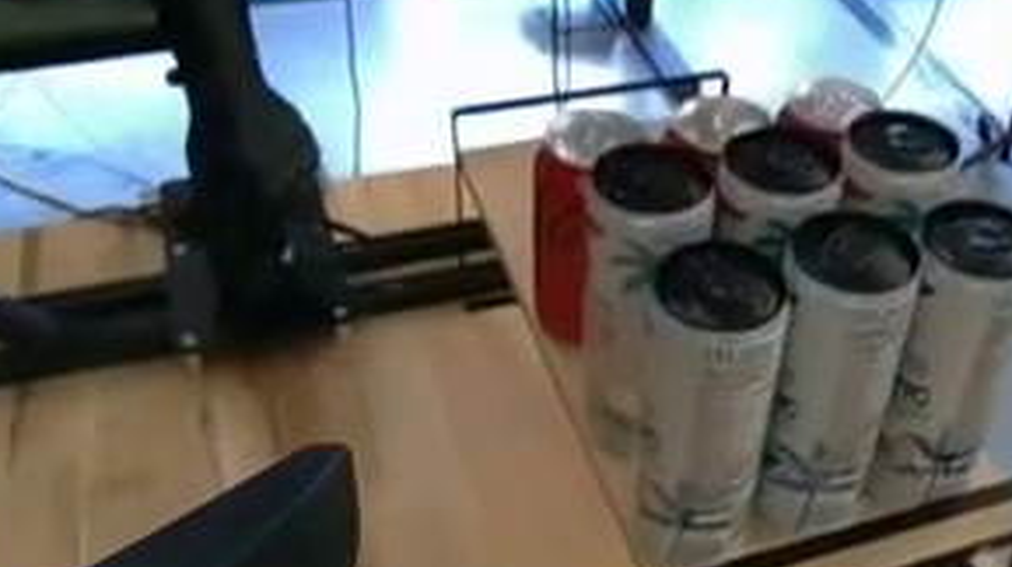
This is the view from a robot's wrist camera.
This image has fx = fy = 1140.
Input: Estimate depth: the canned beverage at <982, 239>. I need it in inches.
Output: Close to 19.1 inches.
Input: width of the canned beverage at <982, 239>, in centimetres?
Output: 4.4 centimetres
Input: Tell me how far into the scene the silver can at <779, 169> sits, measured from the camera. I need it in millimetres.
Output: 518 millimetres from the camera.
